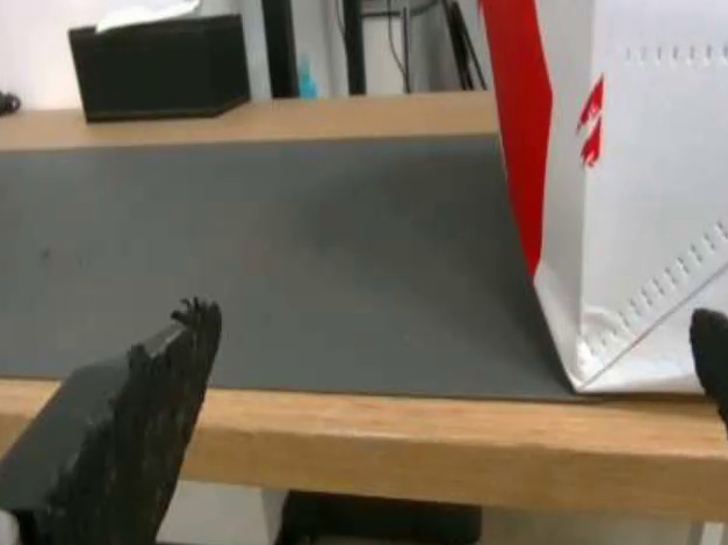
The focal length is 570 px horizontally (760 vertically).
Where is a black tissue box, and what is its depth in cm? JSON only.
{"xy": [167, 68], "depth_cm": 75.4}
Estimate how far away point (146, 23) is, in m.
0.736
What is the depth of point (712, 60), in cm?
20.0
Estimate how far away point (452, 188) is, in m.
0.471
